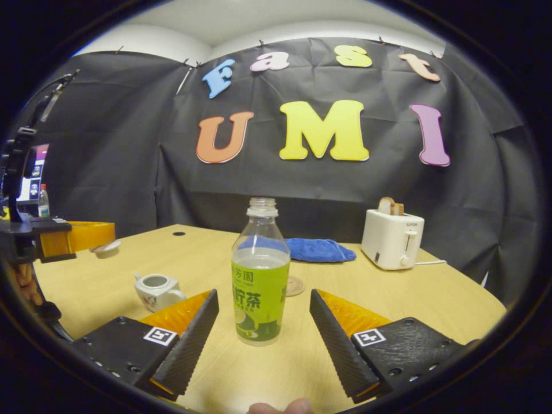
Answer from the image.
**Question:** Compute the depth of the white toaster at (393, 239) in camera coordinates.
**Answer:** 40.4cm

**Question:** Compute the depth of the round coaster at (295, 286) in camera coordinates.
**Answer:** 36.9cm

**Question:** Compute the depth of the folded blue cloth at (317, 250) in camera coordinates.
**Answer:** 56.5cm

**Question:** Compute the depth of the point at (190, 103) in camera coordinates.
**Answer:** 97.1cm

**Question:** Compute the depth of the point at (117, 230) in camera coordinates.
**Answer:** 69.0cm

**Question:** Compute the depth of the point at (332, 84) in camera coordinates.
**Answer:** 65.6cm

